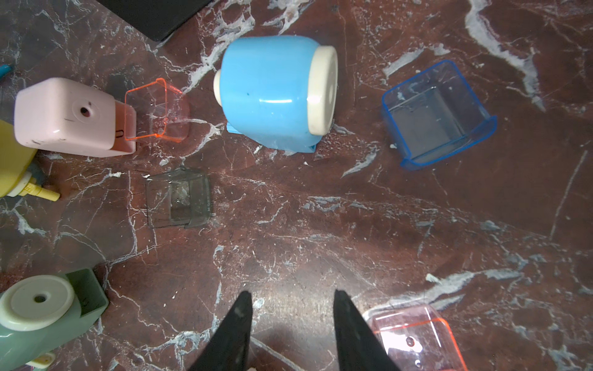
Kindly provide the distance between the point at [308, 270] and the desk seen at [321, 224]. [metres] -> 0.040
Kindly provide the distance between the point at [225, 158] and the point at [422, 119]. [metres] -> 0.184
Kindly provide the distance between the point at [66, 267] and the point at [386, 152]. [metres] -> 0.418
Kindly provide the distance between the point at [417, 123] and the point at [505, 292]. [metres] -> 0.130
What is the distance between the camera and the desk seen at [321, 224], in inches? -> 7.4
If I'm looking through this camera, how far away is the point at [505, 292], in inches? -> 5.9
